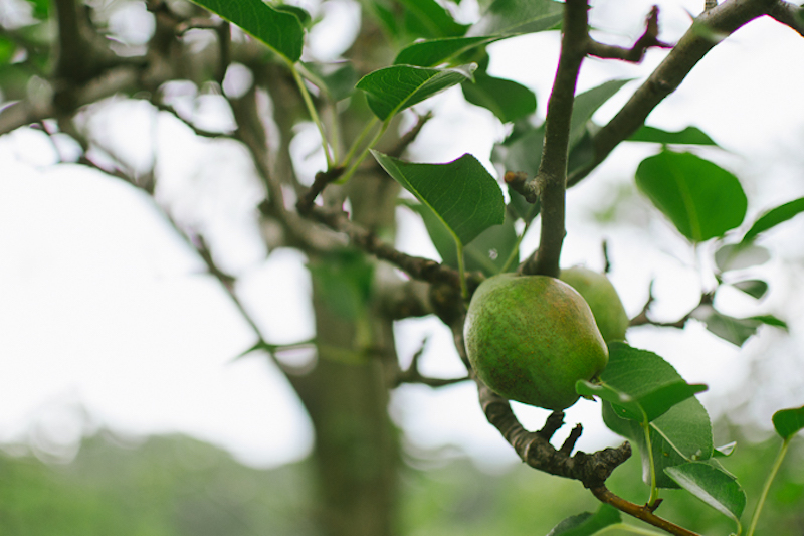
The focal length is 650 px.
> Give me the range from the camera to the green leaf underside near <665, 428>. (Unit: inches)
~11 inches
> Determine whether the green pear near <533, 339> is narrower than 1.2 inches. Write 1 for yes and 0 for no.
0
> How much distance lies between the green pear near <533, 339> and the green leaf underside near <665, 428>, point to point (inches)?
~3 inches
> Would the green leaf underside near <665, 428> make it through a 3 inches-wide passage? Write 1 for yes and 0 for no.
1
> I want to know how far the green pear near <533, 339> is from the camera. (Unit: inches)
~10 inches
